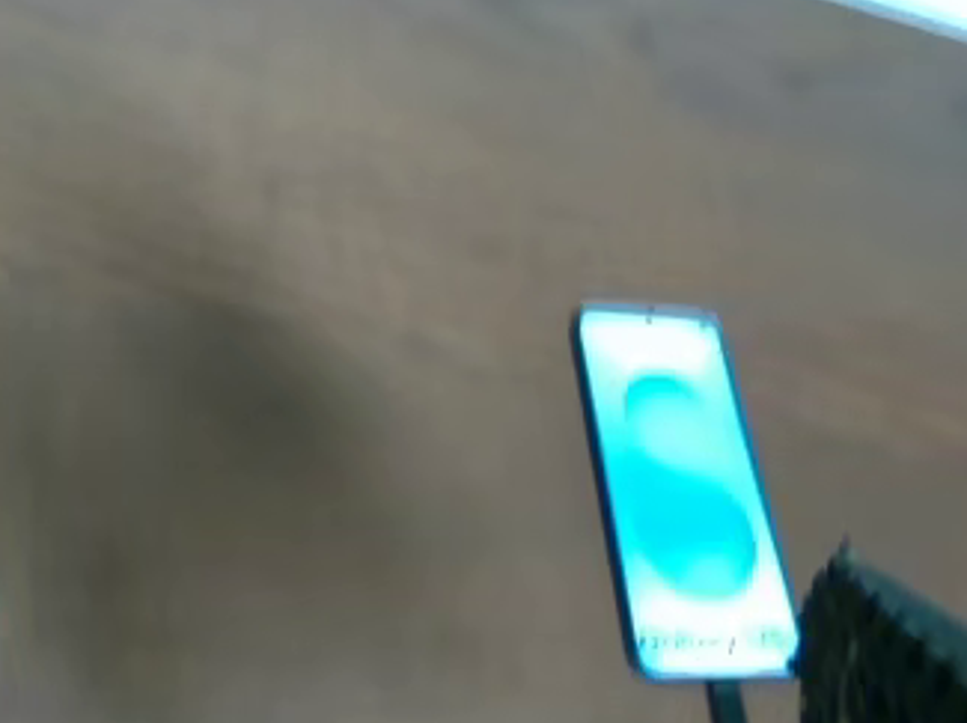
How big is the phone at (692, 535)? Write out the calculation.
Physical span ≈ 16.5 cm
Edges: (654, 308), (717, 677)
Apparent span = √((717 - 654)² + (677 - 308)²) = 374 px
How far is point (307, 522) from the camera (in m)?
0.356
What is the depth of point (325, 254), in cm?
42.6
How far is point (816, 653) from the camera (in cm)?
9.3
